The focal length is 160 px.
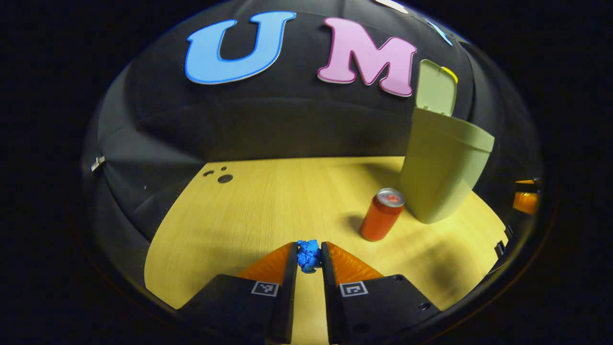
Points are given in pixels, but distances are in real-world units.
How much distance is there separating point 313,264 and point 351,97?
0.486 m

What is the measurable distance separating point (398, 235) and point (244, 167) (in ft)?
1.733

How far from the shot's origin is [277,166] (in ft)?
1.747

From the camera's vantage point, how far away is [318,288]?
18.5 cm

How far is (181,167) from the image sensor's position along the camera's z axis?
18.53 inches

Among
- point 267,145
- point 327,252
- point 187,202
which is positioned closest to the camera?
point 327,252

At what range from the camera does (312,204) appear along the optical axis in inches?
14.82

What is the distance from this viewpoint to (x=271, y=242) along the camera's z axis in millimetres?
268

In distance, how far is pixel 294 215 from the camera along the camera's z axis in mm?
337

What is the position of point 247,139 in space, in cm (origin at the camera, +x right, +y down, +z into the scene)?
(-20.2, -14.2, 47.7)

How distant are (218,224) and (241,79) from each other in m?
0.426

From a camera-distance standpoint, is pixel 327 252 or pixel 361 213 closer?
pixel 327 252

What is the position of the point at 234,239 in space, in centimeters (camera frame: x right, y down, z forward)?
(-14.6, 14.5, 26.2)

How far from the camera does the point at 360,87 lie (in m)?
0.381

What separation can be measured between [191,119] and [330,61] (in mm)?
471

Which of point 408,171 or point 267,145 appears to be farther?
point 267,145

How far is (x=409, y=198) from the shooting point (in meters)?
0.364

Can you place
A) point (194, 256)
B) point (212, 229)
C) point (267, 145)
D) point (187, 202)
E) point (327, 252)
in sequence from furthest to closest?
point (267, 145) > point (187, 202) > point (212, 229) > point (194, 256) > point (327, 252)

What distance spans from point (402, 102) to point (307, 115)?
0.351 m

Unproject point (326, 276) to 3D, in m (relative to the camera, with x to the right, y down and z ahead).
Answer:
(0.013, 0.076, 0.082)

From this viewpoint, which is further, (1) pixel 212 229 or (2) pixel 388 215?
(1) pixel 212 229

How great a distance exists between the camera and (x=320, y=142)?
1.736ft

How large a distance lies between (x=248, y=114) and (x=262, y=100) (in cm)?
6.5
